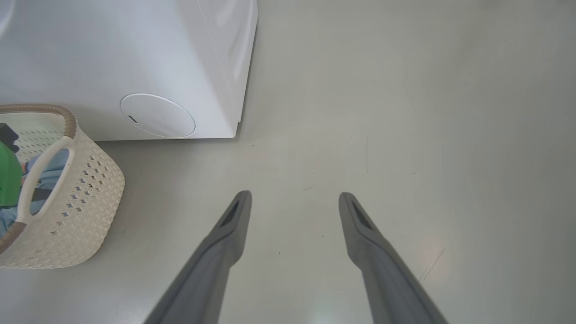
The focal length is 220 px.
* **additional distance the spot at (413, 233) beyond the washing machine located at (113, 53):** 6.0 centimeters
* **the spot at (410, 176) depth value:** 34.3 centimeters
* **distance camera to the spot at (307, 182):** 35.2 centimeters
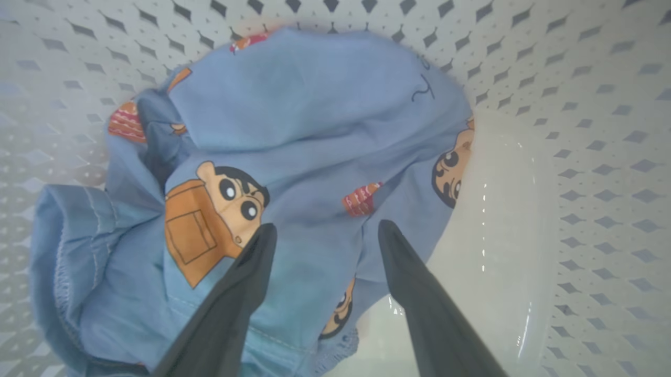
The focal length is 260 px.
* **the clothes located at (314, 120) depth value:** 9.8 centimeters
* **distance camera to the spot at (174, 259):** 10.4 centimeters
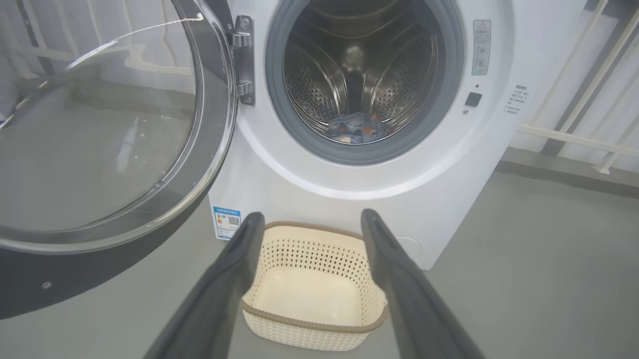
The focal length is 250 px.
* **the spot at (210, 38) depth value:** 28.0 centimeters
* **distance camera to the basket located at (309, 324):** 37.2 centimeters
